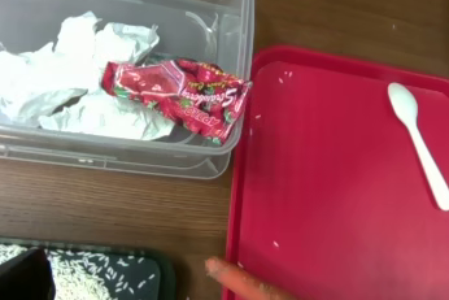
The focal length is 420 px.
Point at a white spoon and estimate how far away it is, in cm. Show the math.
Position in the image: (405, 105)
Endpoints: (396, 83), (446, 209)
Size in pixels = sqrt((446 - 396)^2 + (209 - 83)^2) = 136 px
Physical size: about 15.7 cm
Depth = focal length * physical size / size in pixels = 420 * 15.7 / 136 = 48.5 cm
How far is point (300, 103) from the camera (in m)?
0.464
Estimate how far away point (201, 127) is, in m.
0.339
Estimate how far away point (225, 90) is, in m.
0.337
